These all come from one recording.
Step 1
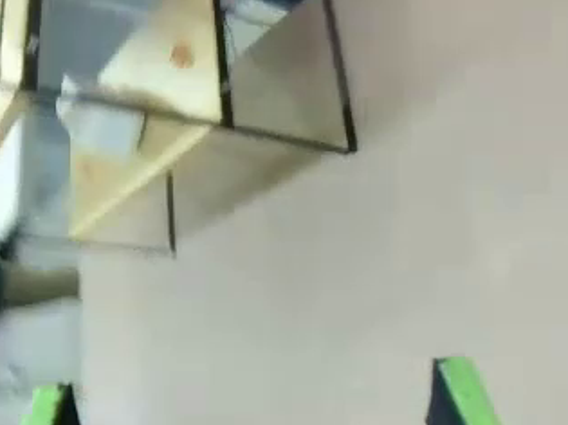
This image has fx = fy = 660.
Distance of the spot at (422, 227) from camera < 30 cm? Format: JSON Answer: {"answer": false}
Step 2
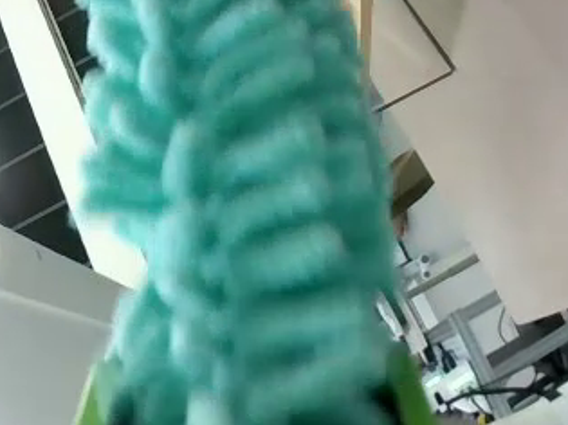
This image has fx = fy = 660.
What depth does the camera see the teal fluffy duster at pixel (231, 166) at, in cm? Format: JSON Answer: {"answer_cm": 11.1}
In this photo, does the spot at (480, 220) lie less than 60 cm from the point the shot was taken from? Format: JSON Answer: {"answer": false}
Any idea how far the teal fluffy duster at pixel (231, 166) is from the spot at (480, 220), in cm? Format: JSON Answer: {"answer_cm": 115.6}
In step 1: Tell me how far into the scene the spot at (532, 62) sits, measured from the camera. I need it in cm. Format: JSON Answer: {"answer_cm": 49.3}
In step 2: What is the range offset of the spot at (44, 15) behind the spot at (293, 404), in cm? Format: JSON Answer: {"answer_cm": 463.0}
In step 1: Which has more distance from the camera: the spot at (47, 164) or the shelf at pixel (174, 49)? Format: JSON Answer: {"answer": "spot at (47, 164)"}
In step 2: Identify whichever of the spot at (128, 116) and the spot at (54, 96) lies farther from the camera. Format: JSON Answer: {"answer": "spot at (54, 96)"}
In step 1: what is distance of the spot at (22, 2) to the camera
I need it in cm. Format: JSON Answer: {"answer_cm": 47.9}
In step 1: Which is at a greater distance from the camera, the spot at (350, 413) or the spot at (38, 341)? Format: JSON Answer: {"answer": "spot at (38, 341)"}
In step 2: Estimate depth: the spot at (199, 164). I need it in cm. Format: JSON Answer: {"answer_cm": 11.1}
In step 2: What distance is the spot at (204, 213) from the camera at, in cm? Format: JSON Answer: {"answer_cm": 11.0}
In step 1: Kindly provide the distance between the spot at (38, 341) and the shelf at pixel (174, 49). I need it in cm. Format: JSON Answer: {"answer_cm": 206.0}
